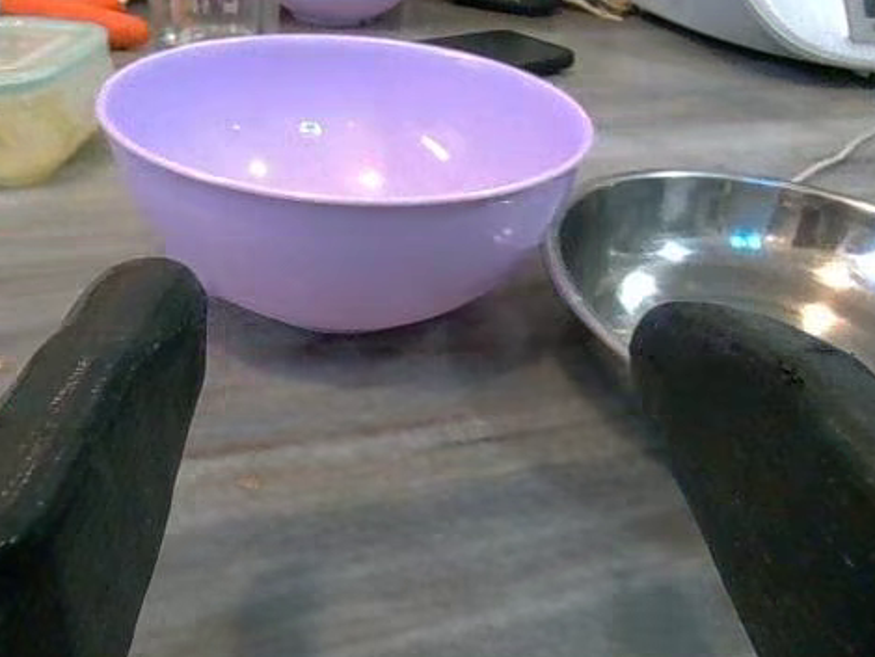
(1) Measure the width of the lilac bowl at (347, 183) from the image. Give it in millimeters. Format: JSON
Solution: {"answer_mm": 114}
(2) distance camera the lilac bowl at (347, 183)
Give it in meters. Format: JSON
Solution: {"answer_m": 0.270}
